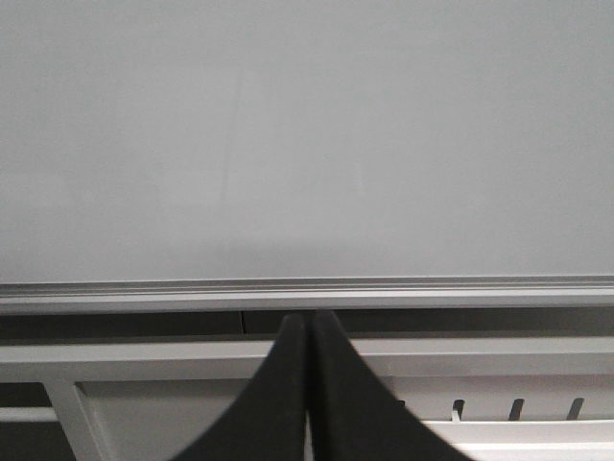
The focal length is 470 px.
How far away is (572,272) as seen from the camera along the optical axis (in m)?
0.257

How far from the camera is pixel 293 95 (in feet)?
0.697

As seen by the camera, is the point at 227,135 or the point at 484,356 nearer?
the point at 227,135

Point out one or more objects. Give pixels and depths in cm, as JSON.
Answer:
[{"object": "rail", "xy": [384, 292], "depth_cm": 26.3}]

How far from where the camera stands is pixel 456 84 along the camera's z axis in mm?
209

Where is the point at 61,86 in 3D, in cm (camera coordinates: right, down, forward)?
(-11.1, -6.0, 21.2)

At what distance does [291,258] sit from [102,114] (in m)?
0.116

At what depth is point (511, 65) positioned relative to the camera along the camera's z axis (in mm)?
205

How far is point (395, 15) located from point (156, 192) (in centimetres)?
13.8

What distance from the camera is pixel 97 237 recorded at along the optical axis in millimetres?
249

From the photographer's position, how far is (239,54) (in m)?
0.204

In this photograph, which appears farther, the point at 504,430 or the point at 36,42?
the point at 504,430

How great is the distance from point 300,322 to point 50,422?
30.0 cm

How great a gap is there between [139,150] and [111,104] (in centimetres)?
2.4

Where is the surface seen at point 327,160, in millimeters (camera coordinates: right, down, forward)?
(8, -29, 227)

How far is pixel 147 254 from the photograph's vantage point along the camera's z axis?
0.254m

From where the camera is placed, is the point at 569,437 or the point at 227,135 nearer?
the point at 227,135

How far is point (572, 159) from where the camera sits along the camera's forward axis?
0.226 meters
